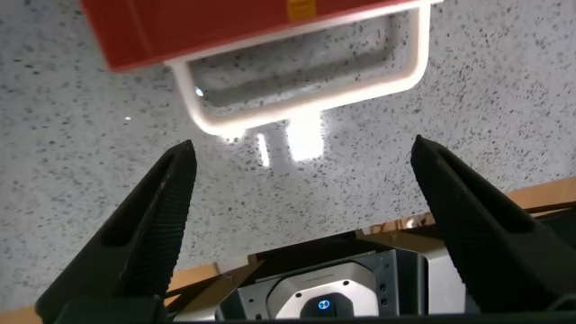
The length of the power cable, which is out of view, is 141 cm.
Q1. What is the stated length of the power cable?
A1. 141 cm

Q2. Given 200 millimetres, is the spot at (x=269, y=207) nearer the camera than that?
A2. No.

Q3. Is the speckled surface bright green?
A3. No, it is grey.

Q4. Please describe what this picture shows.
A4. Two black gripper fingers extend over a speckled grey surface, on which a red object with a pale, handle-like loop is partly visible at the top.

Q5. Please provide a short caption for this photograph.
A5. A robotic gripper faces a red object with a pale loop on a speckled countertop.

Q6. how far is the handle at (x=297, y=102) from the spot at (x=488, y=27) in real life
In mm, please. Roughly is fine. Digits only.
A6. 157

